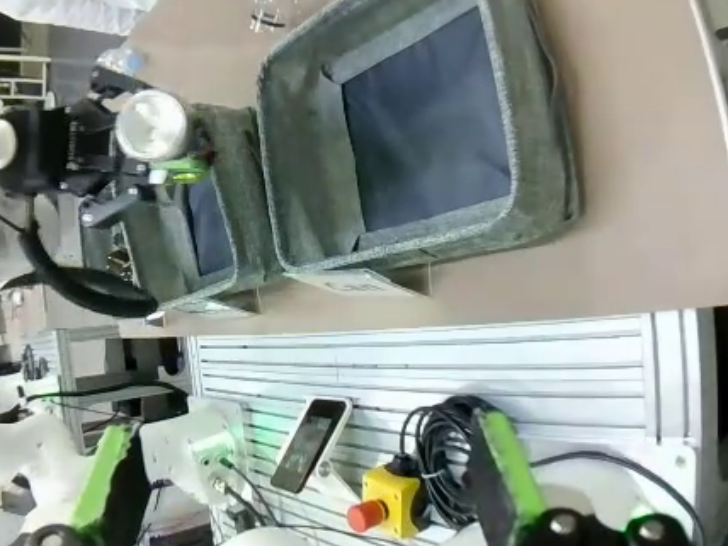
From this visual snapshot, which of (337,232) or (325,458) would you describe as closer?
(337,232)

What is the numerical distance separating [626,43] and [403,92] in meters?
0.222

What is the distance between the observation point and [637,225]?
0.401m

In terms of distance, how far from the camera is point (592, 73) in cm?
41.1

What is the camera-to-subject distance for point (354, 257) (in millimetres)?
504

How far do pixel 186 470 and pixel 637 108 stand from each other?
99.0 centimetres

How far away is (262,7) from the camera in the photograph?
631mm

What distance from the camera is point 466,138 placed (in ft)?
1.643

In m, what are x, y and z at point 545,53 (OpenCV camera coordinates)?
(0.136, -0.159, 0.418)

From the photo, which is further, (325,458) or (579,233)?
(325,458)

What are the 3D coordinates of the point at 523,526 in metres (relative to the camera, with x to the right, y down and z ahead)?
(0.034, 0.052, 0.116)

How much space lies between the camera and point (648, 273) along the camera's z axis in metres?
0.396

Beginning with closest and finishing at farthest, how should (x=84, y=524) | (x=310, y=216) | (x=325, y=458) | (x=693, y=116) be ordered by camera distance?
1. (x=84, y=524)
2. (x=693, y=116)
3. (x=310, y=216)
4. (x=325, y=458)

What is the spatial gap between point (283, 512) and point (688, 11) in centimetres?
98.0

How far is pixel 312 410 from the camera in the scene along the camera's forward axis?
89.3cm

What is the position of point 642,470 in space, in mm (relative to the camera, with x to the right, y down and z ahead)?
(266, 185, 517)

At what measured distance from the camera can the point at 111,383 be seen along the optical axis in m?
2.603

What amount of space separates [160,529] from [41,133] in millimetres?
2443

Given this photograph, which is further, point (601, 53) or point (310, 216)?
point (310, 216)

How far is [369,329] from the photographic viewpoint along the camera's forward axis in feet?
2.043

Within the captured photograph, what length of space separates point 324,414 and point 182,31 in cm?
64.2

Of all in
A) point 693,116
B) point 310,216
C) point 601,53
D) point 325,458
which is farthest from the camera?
point 325,458

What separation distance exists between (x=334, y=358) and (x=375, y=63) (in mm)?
465
